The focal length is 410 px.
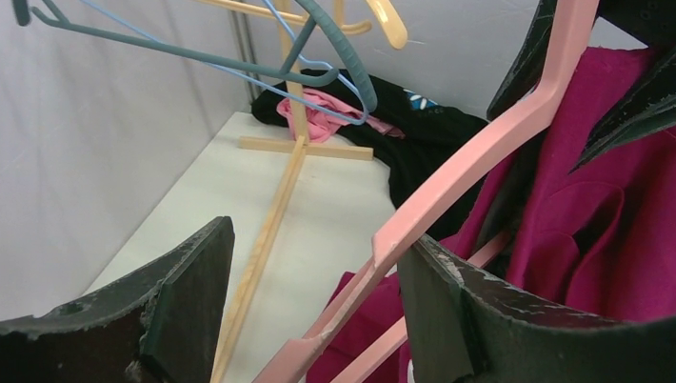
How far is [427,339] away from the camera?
111 millimetres

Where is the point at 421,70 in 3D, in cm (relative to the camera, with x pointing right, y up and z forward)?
(16.3, 23.9, 80.9)

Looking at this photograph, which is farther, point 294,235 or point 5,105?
point 294,235

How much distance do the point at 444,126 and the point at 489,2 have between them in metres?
0.22

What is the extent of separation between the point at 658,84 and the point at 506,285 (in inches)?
5.42

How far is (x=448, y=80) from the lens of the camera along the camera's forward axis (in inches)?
31.73

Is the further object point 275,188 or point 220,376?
point 275,188

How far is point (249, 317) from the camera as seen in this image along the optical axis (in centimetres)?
58.2

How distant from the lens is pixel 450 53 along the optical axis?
767 mm

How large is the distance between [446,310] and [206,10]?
2.657ft

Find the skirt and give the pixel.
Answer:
(634, 225)

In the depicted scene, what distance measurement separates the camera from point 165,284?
88 mm

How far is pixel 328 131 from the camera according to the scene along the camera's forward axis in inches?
32.86

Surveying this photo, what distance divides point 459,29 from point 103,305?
2.527 feet

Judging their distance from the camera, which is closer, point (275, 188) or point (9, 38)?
point (9, 38)

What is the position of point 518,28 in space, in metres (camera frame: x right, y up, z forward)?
(0.305, 0.277, 0.699)

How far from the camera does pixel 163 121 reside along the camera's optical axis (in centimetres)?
71.2

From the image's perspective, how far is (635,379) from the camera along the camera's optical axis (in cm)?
4.5
